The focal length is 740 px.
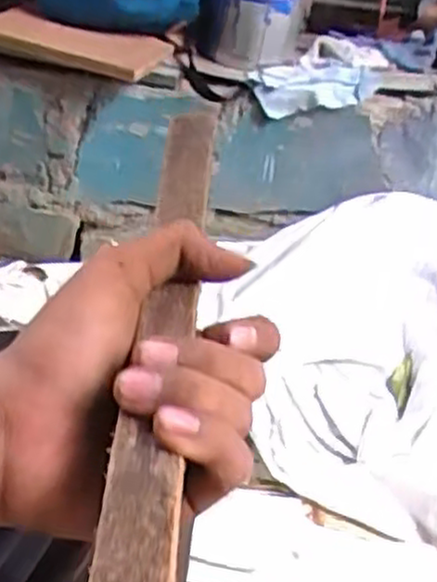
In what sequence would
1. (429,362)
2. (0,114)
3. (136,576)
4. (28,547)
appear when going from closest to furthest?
(136,576) < (28,547) < (429,362) < (0,114)

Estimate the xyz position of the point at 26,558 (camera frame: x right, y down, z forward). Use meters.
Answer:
(-0.098, 0.138, 0.363)

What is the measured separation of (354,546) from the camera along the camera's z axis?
0.925m

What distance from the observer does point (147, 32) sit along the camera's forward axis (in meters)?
1.299

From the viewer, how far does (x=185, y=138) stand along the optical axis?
1.312ft

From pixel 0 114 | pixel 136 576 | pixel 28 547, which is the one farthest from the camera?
pixel 0 114

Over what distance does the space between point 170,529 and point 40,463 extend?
0.060 m

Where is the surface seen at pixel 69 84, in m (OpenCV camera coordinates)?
(-0.247, -0.334, 1.225)

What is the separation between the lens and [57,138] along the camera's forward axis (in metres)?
1.267

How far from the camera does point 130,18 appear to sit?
128.0 centimetres

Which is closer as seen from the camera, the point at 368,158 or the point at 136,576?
the point at 136,576

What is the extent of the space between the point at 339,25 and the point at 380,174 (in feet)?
1.130

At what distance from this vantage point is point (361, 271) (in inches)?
48.24

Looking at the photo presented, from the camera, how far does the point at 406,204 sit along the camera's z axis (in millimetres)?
1279

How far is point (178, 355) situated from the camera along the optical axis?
0.806 ft

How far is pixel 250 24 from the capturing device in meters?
1.297

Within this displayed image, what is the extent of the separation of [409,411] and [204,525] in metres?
0.357

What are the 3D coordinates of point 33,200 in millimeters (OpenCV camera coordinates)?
(-333, -160, 1322)

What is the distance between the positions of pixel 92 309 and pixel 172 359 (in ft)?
0.111

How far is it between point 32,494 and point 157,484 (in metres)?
0.053

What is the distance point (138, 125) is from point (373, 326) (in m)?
0.503

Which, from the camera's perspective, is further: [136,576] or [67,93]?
[67,93]

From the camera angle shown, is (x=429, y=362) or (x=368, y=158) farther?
(x=368, y=158)
